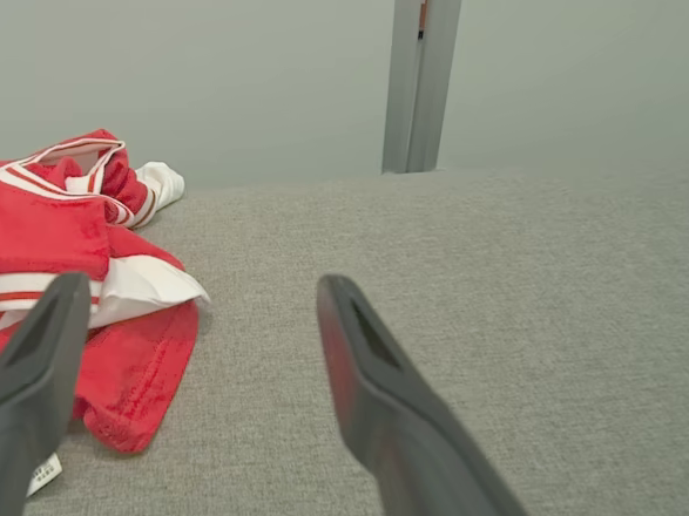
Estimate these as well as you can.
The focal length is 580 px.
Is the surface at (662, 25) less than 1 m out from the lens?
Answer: Yes
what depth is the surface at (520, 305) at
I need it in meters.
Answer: ~0.332 m
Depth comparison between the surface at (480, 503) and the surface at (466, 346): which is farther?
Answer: The surface at (466, 346)
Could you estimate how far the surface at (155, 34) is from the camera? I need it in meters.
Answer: ~0.667 m
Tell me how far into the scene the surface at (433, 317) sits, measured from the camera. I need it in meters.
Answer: ~0.318 m
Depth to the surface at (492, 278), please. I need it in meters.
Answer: ~0.352 m
